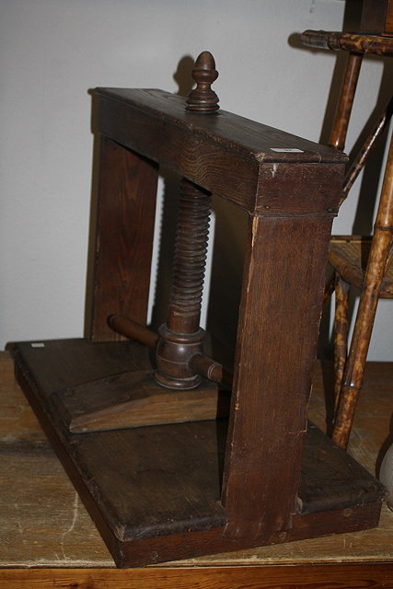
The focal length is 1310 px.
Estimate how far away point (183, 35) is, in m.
1.976
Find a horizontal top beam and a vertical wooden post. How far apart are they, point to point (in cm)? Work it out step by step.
Horizontal top beam: at (218, 149), depth ~ 145.8 cm
Vertical wooden post: at (272, 373), depth ~ 145.5 cm
Gap in the image plane ~ 25.6 cm
Depth gap = 145.8 - 145.5 = 0.3 cm
Straight-line distance = sqrt(gap in the image plane**2 + depth gap**2) = sqrt(25.6**2 + 0.3**2) = 25.6 cm
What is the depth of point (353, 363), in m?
1.675
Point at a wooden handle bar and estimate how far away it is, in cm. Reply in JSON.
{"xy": [152, 340], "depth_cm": 184.1}
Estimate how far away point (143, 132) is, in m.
1.683
